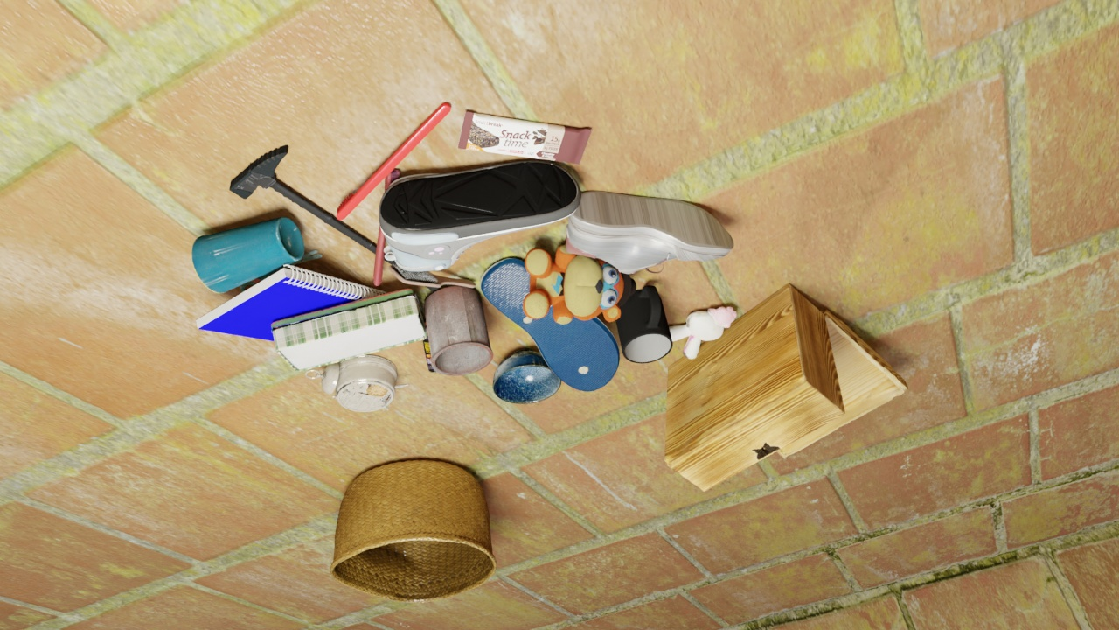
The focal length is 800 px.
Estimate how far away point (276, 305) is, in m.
1.112
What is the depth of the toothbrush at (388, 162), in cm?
98.2
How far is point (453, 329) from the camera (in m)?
1.149
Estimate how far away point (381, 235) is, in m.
1.053
